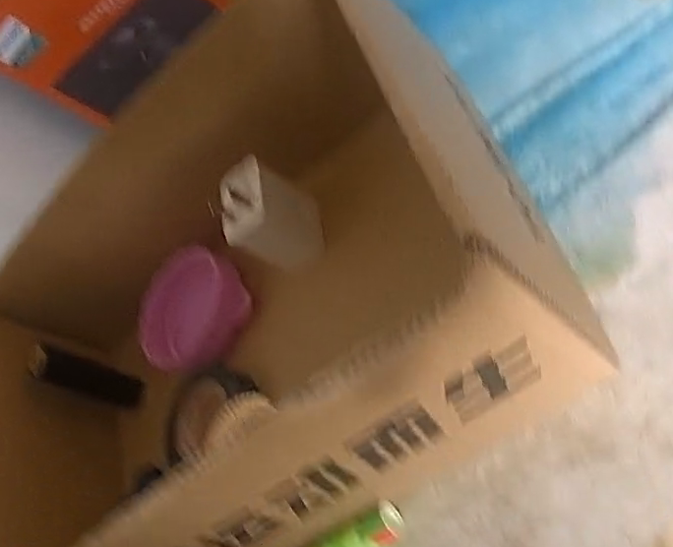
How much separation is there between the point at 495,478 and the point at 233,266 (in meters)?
0.20

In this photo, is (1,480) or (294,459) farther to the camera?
(1,480)

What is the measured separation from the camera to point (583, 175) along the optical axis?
29.8cm

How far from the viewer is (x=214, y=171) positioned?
1.318 ft

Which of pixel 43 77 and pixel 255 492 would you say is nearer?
pixel 255 492

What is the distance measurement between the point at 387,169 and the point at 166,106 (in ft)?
0.38

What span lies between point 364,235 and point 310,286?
0.04 meters

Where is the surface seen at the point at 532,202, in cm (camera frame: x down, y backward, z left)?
(-3.2, -30.6, -8.2)

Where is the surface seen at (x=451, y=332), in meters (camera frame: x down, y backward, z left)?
(0.016, -0.197, -0.031)

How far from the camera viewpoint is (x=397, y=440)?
0.795ft

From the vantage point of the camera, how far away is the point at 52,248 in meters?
0.41

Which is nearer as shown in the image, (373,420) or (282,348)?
(373,420)

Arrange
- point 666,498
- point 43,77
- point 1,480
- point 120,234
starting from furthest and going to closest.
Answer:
point 43,77 → point 120,234 → point 1,480 → point 666,498

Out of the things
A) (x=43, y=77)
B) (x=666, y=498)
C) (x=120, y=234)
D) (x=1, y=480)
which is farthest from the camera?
(x=43, y=77)

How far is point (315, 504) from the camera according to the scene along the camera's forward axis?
0.870 ft

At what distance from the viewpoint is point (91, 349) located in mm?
476

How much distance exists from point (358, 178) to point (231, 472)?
0.20 m

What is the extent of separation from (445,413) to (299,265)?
0.17m

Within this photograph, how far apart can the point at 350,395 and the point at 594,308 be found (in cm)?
11.5

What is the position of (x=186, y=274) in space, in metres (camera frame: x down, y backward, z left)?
(-0.001, -0.429, 0.088)

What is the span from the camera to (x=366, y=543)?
0.918ft

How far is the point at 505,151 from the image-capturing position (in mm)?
332

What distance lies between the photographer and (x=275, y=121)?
0.39 meters
